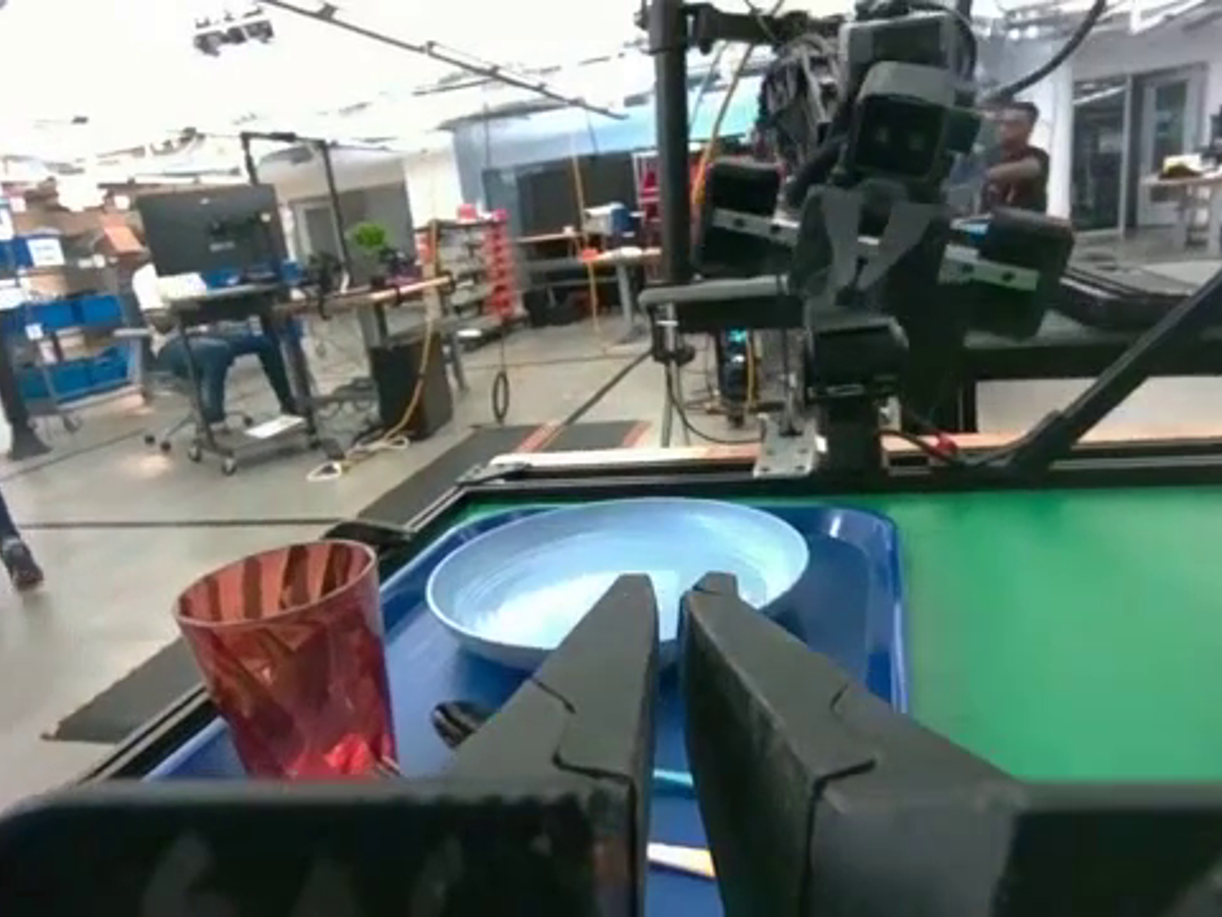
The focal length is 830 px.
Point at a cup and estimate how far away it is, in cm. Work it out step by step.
Position in the image: (281, 622)
Edge pixels: (202, 672), (382, 655)
Apparent size = √((382 - 202)² + (672 - 655)²) = 181 px
Physical size ≈ 7.8 cm
Depth = focal length × physical size / apparent size = 830 × 7.8 / 181 = 35.8 cm
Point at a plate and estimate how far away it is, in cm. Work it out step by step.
Position in the image: (512, 589)
Edge pixels: (426, 593), (802, 571)
Apparent size = √((802 - 426)² + (593 - 571)²) = 377 px
Physical size ≈ 24.4 cm
Depth = focal length × physical size / apparent size = 830 × 24.4 / 377 = 53.7 cm
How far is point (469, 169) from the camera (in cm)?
557.2
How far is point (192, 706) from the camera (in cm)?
47.3
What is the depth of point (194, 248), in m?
4.17
